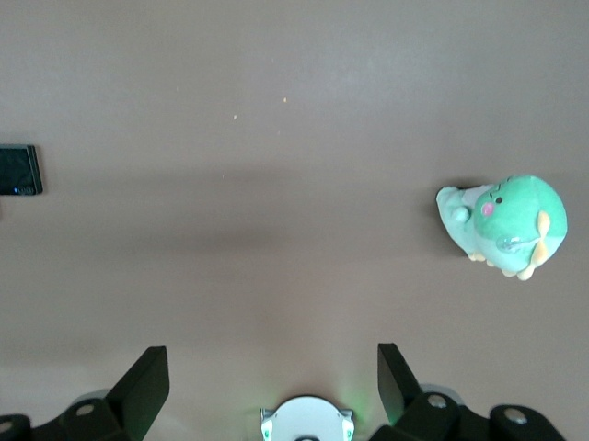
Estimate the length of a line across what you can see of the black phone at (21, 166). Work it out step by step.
Real span ≈ 8.4 cm
Opposite edges: (21, 144), (21, 195)
Span in the image = 195 - 144 = 51 px
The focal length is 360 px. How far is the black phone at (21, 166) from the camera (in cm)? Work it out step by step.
Distance = focal length · real span / span in the image = 360 · 8.4 / 51 = 59.3 cm
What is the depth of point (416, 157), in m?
0.573
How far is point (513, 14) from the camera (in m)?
0.510
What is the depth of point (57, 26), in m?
0.530
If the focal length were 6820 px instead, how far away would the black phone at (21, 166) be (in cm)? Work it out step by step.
Distance = focal length · real span / span in the image = 6820 · 8.4 / 51 = 1123.3 cm
